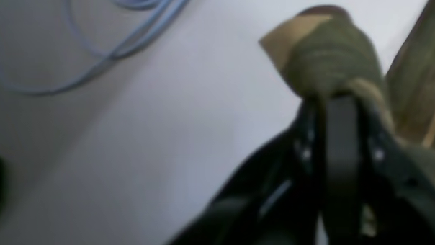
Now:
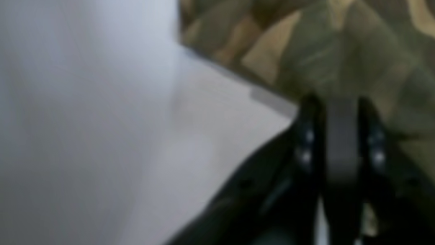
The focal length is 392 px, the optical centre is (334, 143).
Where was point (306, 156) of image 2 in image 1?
on the gripper
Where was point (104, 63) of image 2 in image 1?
hidden
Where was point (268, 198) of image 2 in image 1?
on the gripper
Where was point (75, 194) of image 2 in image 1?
out of view
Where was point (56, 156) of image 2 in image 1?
out of view
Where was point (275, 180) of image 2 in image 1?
on the gripper
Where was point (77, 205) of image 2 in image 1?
out of view
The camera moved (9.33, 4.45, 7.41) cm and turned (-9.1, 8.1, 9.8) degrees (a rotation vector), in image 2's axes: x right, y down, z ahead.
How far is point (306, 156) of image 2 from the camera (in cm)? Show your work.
In image 1: it moves with the camera, so can't triangulate
Depth ≈ 9.5 cm
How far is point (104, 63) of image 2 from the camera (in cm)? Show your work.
In image 1: hidden, so can't triangulate
Depth ≈ 14.5 cm
